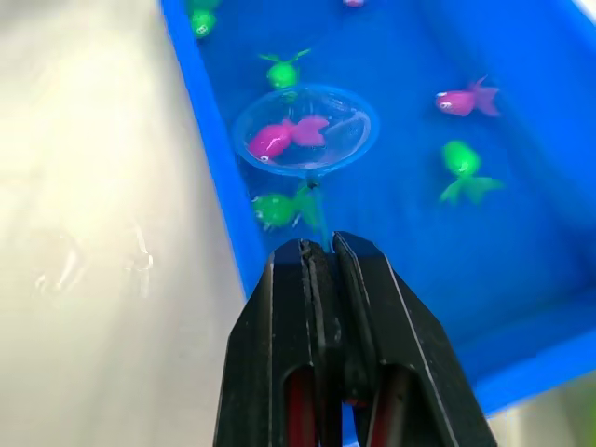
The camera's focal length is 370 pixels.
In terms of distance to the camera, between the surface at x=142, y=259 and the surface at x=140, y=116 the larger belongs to the surface at x=140, y=116.
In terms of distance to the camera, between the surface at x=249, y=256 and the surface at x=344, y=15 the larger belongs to the surface at x=344, y=15.
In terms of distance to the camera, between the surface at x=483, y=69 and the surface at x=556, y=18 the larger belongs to the surface at x=483, y=69.
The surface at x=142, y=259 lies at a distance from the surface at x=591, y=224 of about 8.8 inches.
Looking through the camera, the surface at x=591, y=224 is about 6.7 inches away.
